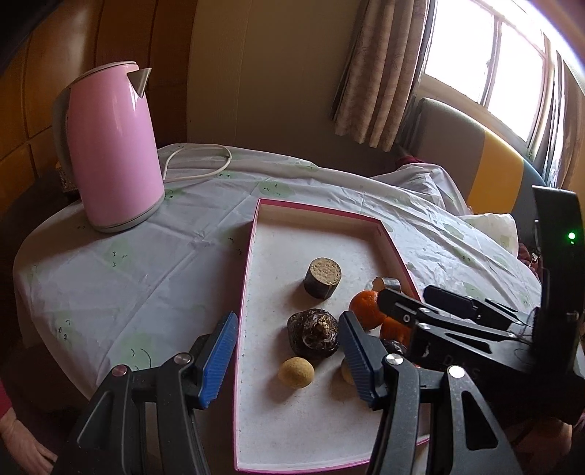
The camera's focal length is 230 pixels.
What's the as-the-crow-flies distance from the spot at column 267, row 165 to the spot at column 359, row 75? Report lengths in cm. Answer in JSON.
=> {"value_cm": 84.3}
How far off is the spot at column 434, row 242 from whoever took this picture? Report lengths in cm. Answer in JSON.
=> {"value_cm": 36.9}
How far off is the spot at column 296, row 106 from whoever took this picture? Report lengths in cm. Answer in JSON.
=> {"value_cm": 110.3}
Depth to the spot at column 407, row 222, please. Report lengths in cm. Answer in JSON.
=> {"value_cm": 39.6}
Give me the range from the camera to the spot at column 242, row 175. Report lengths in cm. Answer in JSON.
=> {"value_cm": 40.9}
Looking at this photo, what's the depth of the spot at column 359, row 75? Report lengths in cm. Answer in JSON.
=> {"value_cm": 77.2}
